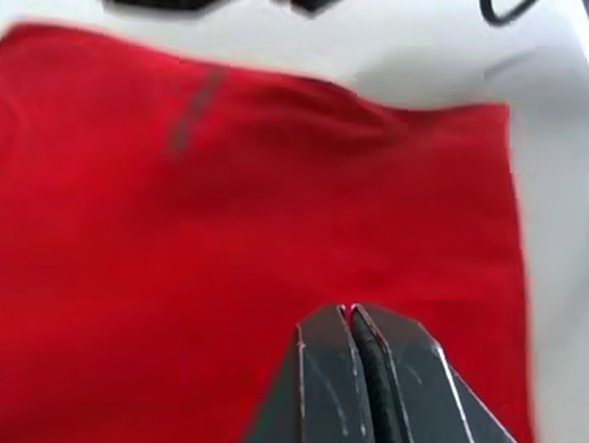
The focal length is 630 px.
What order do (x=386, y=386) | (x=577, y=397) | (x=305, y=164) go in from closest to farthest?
(x=386, y=386) < (x=577, y=397) < (x=305, y=164)

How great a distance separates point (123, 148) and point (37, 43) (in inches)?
3.17

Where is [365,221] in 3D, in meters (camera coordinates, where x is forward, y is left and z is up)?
(0.210, -0.024, 0.000)

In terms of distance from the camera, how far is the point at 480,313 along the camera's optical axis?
7.22 inches

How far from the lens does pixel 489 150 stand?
0.798 ft

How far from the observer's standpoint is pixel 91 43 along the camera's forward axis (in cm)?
27.1

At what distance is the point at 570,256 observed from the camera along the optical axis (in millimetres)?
207

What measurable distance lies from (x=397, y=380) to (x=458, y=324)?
4.64 inches

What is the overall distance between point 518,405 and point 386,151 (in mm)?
110

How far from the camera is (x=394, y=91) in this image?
0.901ft

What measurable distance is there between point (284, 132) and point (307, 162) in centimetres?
1.9

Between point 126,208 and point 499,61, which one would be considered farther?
point 499,61

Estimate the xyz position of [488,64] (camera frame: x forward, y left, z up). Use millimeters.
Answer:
(307, -92, 74)

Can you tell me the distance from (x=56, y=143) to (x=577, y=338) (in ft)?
0.60

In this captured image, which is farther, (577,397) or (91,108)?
(91,108)

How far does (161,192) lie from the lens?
0.21 meters

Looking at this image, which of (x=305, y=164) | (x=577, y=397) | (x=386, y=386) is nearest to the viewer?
(x=386, y=386)

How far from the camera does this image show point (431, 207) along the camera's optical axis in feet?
0.71

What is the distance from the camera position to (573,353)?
17.5 centimetres

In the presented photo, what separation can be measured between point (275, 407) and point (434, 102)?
223mm

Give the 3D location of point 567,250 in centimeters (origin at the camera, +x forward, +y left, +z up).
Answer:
(20.9, -9.1, -1.0)

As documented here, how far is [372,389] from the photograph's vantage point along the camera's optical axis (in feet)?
0.23

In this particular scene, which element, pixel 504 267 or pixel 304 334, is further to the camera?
pixel 504 267
